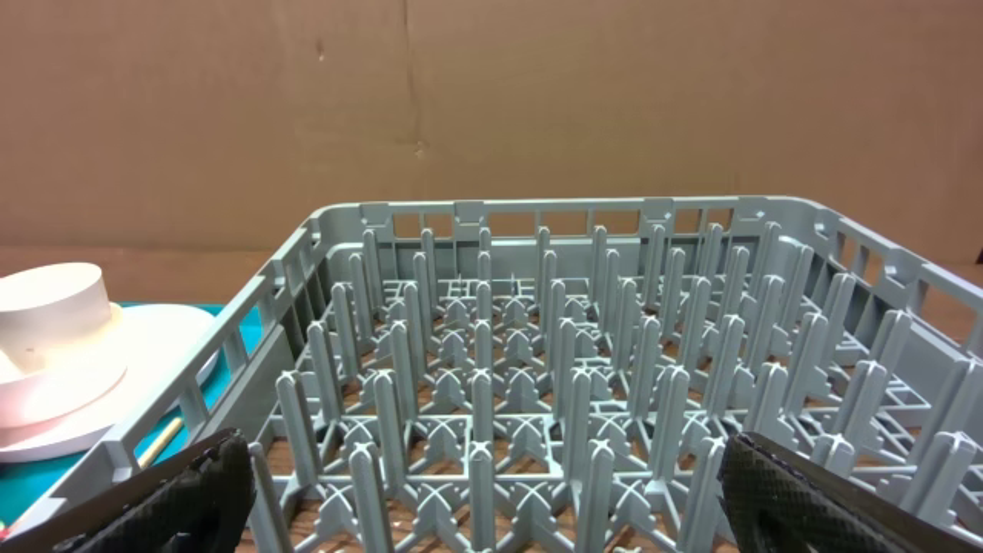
Looking down from my wrist, is the dish rack seen at (519, 344) off to my left? Reply YES or NO. -> NO
Along the approach direction, how far must the gripper still advance to reach the dish rack seen at (519, 344), in mm? Roughly is fine. Tell me briefly. -> Something like 278 millimetres.
